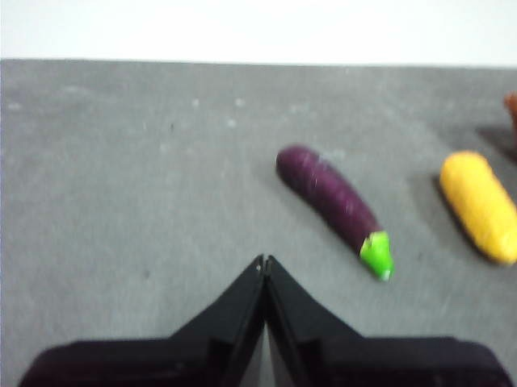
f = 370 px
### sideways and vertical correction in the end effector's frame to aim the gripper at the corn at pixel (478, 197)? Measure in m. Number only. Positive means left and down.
-0.187, 0.044

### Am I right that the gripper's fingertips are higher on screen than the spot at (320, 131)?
no

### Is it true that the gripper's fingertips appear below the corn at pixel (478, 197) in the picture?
yes

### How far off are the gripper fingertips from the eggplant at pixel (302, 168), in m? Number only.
0.224

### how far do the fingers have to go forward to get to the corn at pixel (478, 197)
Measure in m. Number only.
0.185

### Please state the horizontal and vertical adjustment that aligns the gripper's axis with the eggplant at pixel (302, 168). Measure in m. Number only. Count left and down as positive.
-0.036, 0.028

